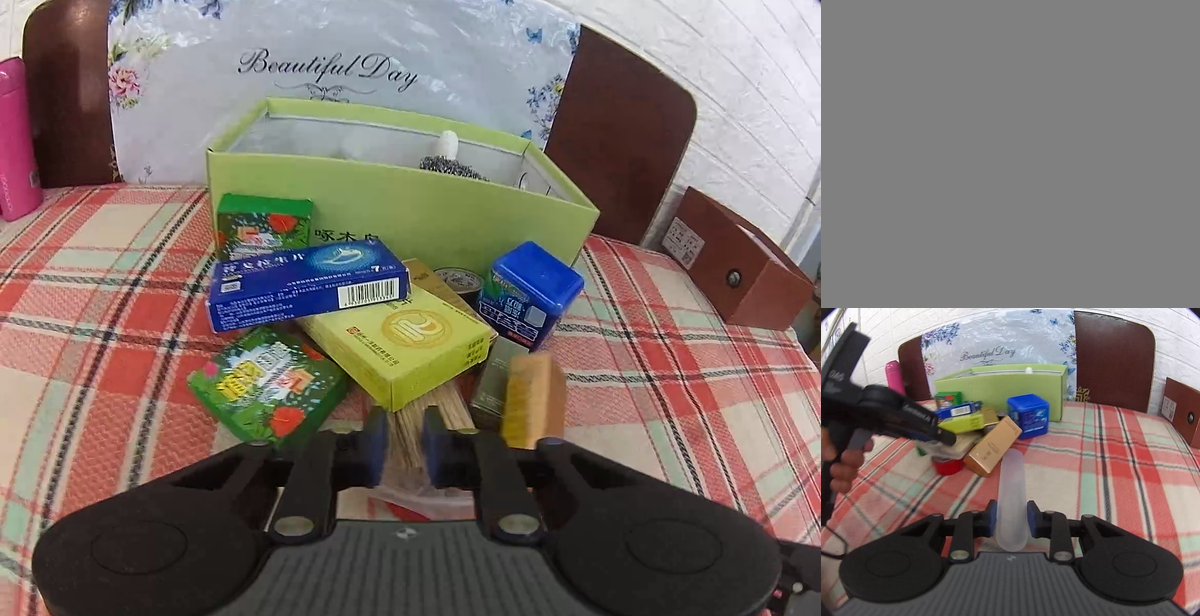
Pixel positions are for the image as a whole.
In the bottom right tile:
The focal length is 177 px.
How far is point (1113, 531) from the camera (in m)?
0.069
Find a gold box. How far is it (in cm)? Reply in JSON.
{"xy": [993, 446], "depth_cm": 21.6}
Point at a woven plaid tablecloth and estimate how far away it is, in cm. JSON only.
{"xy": [1117, 478], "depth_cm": 19.3}
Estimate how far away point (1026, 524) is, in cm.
11.9
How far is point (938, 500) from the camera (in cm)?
18.7
